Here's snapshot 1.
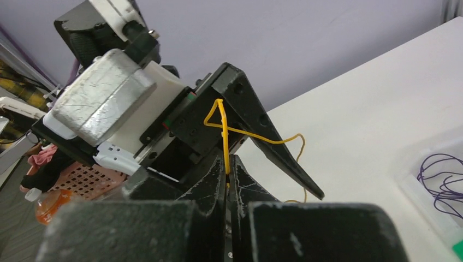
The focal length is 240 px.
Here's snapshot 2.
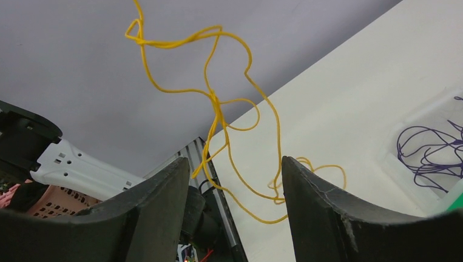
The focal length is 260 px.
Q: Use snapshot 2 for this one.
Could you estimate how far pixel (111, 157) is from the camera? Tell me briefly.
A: The distance from the camera to pixel (111, 157) is 734 mm.
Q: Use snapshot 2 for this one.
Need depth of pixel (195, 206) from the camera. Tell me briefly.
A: The distance from the camera to pixel (195, 206) is 439 mm.
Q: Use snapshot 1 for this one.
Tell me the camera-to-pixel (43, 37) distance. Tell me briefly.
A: From the lens, pixel (43, 37) is about 531 mm away.
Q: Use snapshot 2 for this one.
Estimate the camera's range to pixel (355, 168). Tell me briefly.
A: Seen from the camera, pixel (355, 168) lies at a depth of 454 mm.
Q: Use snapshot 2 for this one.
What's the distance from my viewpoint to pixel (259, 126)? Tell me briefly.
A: The camera sees pixel (259, 126) at a depth of 659 mm.
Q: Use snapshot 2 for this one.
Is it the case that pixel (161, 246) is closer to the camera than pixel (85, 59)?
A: Yes.
